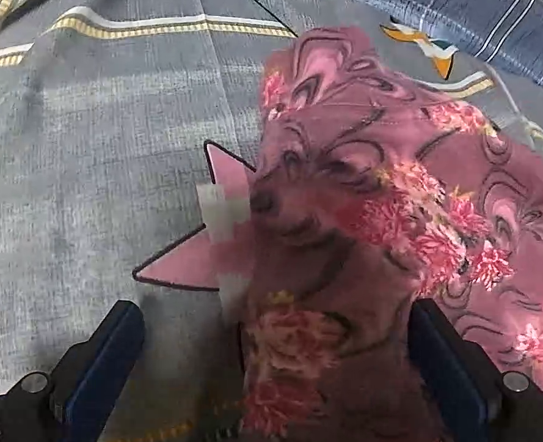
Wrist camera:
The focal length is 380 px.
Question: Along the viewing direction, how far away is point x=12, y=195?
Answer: 0.119 m

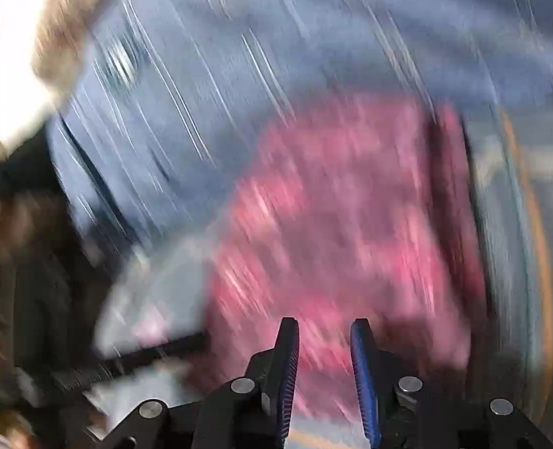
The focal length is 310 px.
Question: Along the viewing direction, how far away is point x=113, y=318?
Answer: 0.465 m

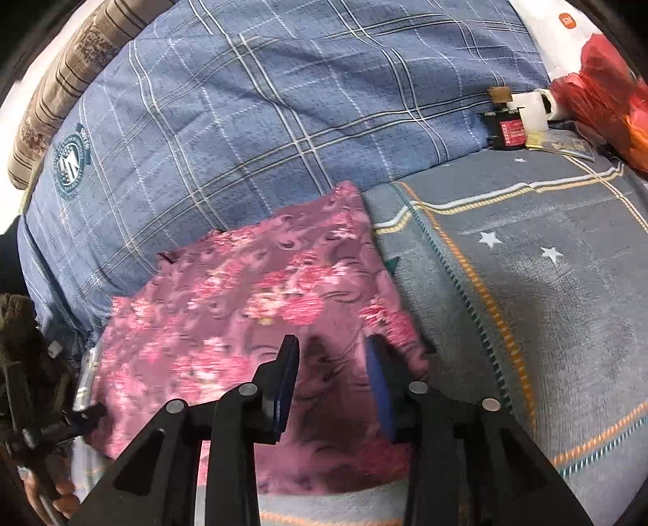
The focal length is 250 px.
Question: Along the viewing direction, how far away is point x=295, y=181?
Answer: 0.299 m

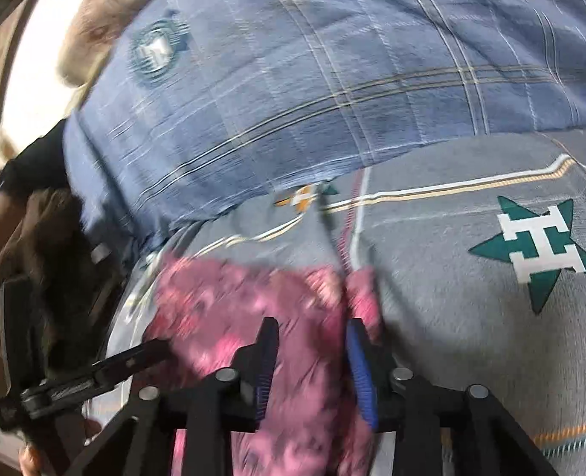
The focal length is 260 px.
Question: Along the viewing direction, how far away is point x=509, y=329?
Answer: 0.100 m

